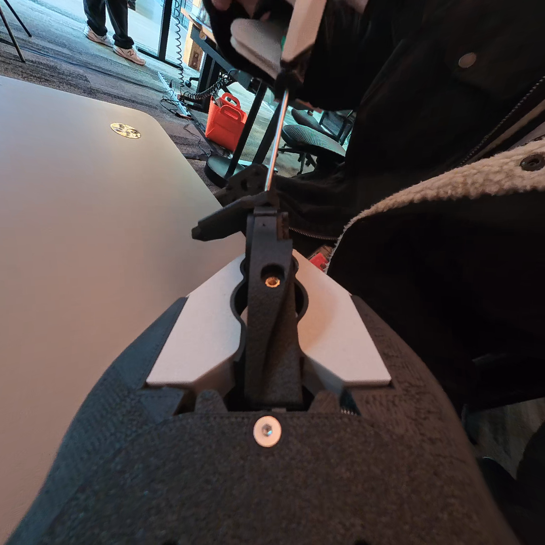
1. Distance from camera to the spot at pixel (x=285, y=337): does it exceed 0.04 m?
yes
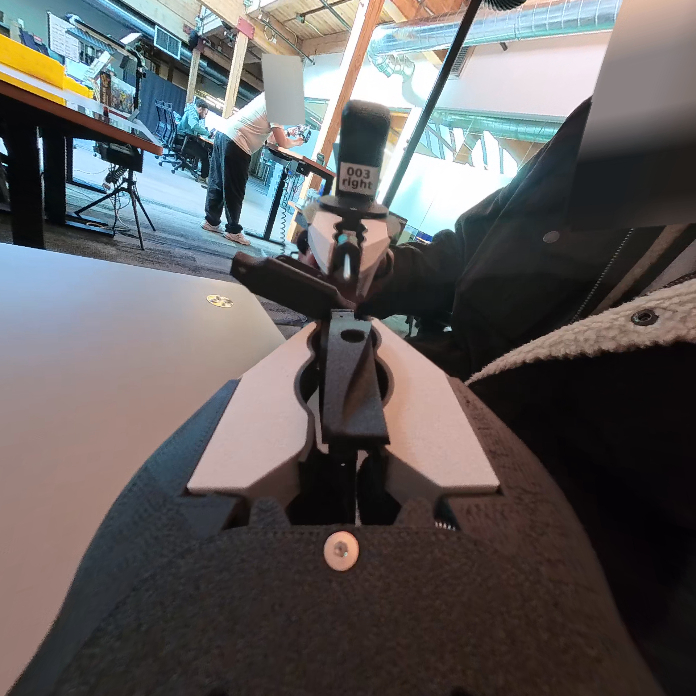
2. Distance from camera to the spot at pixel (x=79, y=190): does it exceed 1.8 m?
yes
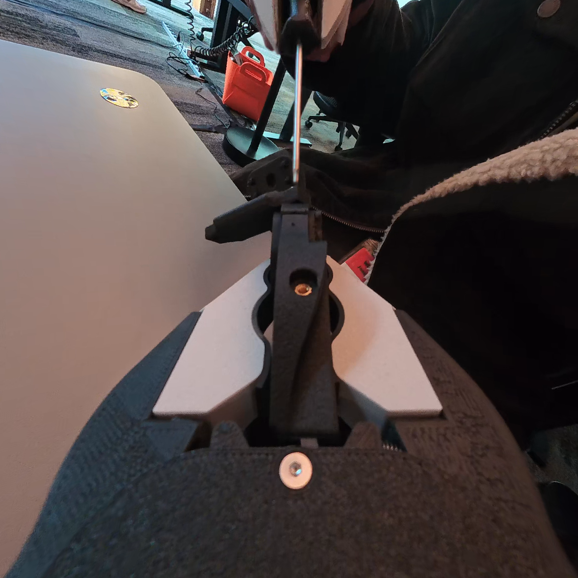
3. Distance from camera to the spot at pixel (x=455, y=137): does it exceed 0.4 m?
no
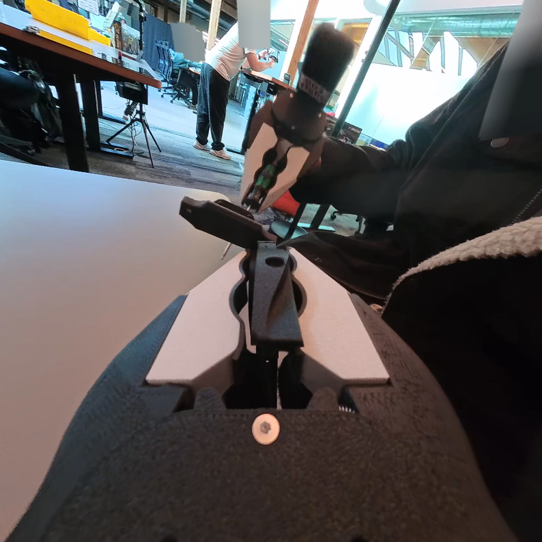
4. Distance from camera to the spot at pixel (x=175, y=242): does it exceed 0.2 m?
yes
